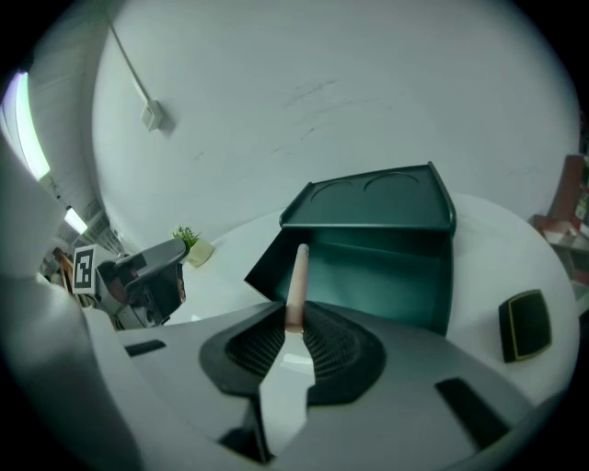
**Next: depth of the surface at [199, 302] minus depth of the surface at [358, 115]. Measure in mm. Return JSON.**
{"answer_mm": 80}

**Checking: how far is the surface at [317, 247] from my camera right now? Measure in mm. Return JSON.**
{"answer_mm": 257}

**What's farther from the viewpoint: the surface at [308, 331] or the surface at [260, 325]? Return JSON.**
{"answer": "surface at [308, 331]"}

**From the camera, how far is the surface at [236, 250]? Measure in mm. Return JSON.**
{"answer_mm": 425}

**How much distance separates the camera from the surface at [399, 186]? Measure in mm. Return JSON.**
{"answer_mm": 167}

